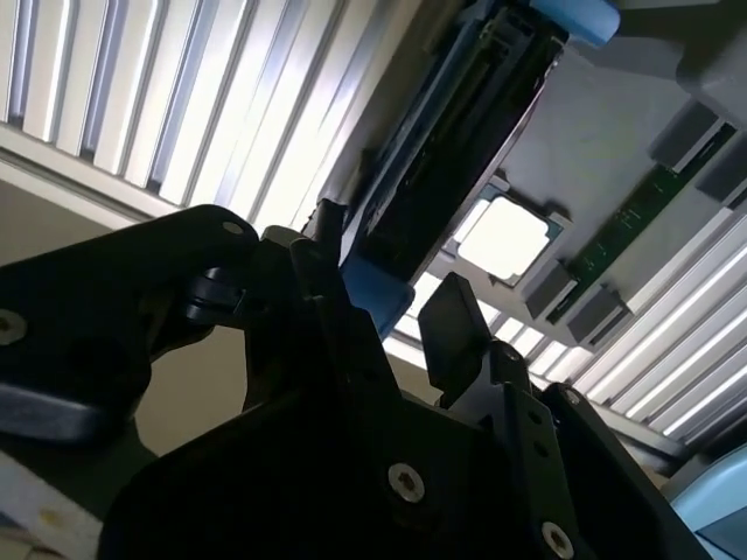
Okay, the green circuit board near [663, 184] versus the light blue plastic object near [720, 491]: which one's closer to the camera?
green circuit board
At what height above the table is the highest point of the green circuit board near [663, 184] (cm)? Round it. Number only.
2
